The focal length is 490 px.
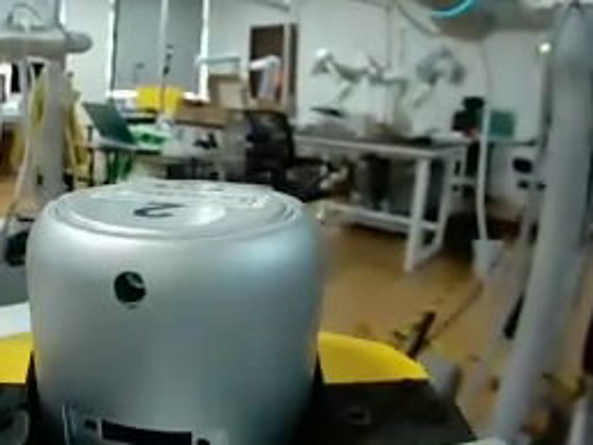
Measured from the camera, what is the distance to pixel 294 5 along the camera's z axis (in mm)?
4818

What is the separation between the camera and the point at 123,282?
0.219 feet

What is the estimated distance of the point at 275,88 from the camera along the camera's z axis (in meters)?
4.825

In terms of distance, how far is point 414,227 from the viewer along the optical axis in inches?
114.39

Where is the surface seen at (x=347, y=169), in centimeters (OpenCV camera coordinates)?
(40.9, -41.1, 389.2)

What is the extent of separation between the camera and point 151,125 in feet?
14.457

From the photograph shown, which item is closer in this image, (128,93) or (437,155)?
(437,155)

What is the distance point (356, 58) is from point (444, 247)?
1587 mm

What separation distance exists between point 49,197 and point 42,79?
0.533 metres

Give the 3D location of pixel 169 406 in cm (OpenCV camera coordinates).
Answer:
(-1.8, 2.9, 6.9)

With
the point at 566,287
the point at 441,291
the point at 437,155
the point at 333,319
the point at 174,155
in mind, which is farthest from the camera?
the point at 437,155

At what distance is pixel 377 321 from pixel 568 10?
5.775 feet

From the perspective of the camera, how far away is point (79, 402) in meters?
0.070

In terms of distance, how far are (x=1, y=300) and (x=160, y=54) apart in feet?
15.831

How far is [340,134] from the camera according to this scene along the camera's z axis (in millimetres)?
3369

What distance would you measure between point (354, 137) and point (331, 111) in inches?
11.65

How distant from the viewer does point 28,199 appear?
2.000 meters

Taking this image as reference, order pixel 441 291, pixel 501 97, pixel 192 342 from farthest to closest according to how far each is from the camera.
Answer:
1. pixel 501 97
2. pixel 441 291
3. pixel 192 342

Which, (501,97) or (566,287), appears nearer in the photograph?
(566,287)

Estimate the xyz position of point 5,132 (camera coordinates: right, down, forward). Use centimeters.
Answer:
(-266.7, -76.8, 388.7)

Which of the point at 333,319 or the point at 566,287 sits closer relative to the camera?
the point at 566,287

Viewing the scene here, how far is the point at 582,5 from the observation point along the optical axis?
66.1cm

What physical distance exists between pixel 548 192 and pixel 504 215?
365.0 centimetres
